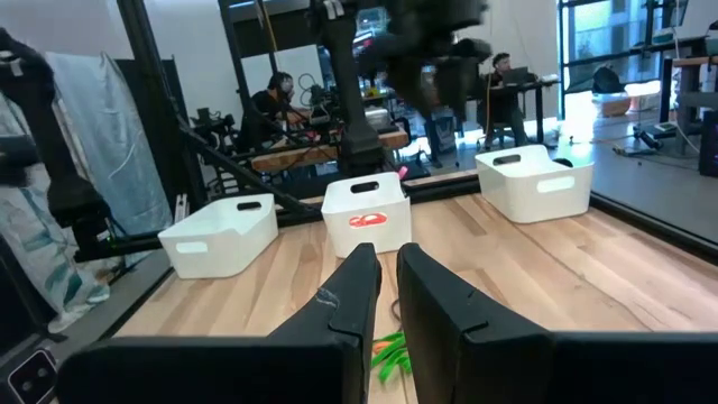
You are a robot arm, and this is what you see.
[request] What is the depth value of pixel 697,92, in m?
[reply] 2.60 metres from the camera.
[request] what depth is pixel 107,20 at
In m, please.
[reply] 2.85 metres or so.
[request] Estimate the true distance between pixel 407,82 and pixel 574,141. In m, please.
[reply] My estimate is 3.97 metres.
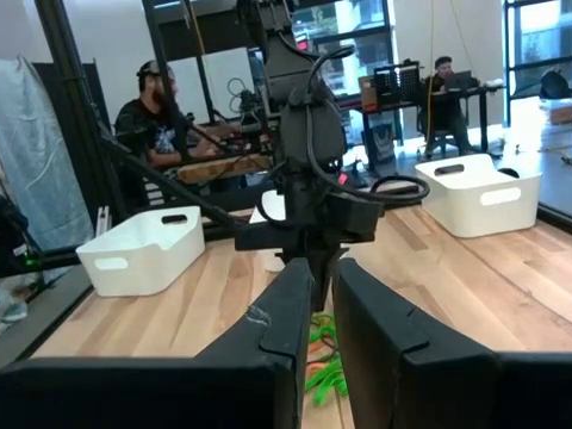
[request] What is the depth value of pixel 541,257, in m?
[reply] 0.48 metres from the camera.
[request] what depth is pixel 460,194 at
In m, please.
[reply] 0.56 metres or so.
[request] Estimate the true distance between pixel 460,194 and pixel 570,298. In m, please.
[reply] My estimate is 0.20 metres.
